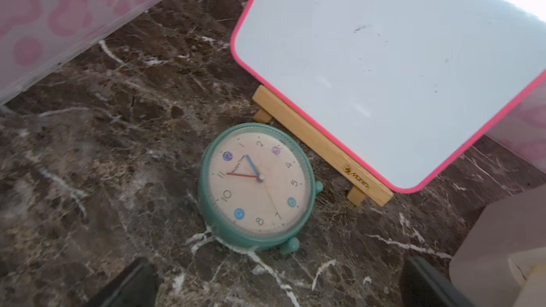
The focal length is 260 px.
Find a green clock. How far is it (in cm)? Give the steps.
Location: (257, 184)
Endpoints: (201, 166), (312, 211)
Size in the image = sqrt((312 - 201)^2 + (211 - 166)^2) = 120 px
Physical size ≈ 11.8 cm
Distance = focal length * physical size / size in the image = 260 * 11.8 / 120 = 25.6 cm
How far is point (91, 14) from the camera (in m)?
0.361
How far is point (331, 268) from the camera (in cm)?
28.5
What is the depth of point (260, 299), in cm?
24.6
